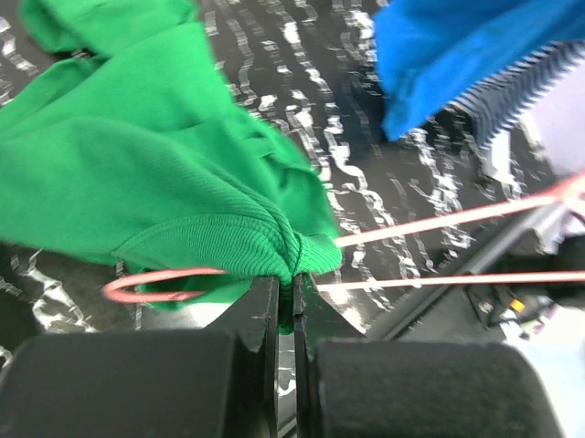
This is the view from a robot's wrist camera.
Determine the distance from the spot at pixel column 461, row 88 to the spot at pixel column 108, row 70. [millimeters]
Approx. 399 millimeters
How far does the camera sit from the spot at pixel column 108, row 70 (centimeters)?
Approx. 28.6 centimeters
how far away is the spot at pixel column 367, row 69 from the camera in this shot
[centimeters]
Approx. 48.0 centimeters
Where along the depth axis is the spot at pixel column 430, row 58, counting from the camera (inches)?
Approx. 18.4 inches
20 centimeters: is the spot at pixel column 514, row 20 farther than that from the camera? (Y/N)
Y
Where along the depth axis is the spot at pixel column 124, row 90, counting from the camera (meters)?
Approx. 0.291 meters
